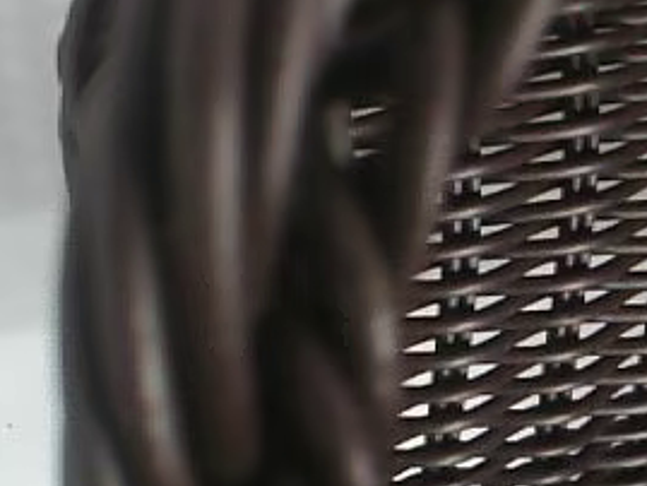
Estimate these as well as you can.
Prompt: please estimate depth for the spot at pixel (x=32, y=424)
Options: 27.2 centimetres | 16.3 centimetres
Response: 27.2 centimetres

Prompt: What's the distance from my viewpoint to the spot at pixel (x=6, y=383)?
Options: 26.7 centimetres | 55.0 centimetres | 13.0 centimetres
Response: 26.7 centimetres

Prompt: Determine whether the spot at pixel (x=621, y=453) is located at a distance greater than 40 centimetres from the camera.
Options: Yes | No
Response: No

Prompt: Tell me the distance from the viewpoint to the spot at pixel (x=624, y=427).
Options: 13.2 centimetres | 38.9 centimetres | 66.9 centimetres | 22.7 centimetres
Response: 22.7 centimetres

